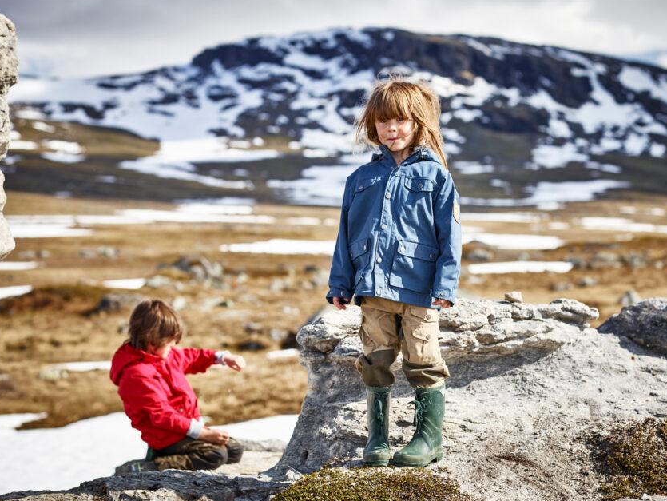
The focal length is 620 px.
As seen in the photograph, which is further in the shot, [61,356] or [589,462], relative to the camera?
[61,356]

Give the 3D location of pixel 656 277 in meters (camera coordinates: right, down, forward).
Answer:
(19.48, 1.64, 37.25)

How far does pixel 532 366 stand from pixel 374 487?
2982 mm

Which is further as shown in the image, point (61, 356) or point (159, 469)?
point (61, 356)

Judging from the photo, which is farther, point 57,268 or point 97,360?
point 57,268

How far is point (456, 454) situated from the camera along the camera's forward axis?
212 inches

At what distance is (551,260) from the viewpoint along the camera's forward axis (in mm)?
47389

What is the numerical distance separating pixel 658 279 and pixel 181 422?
36.6 m

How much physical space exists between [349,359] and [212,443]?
5.87 ft

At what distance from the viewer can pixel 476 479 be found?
4.98 meters

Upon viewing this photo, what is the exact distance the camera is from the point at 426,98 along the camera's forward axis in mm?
5357

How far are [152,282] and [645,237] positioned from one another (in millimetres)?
46617

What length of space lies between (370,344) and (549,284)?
33633 mm

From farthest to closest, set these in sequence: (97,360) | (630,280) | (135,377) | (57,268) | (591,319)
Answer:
(57,268), (630,280), (97,360), (591,319), (135,377)

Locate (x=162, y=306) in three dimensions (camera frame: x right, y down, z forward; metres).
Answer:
(-1.80, 0.59, 6.61)

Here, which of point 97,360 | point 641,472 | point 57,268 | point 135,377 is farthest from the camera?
point 57,268

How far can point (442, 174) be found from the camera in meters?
5.22

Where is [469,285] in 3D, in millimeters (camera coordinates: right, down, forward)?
(8022, 2078, 36656)

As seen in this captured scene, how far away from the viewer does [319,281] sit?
127 feet

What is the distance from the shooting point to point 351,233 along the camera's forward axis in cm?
547

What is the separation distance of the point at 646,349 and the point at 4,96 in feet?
25.2

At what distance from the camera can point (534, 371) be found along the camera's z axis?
6.83 metres

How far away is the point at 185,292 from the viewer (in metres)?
33.2
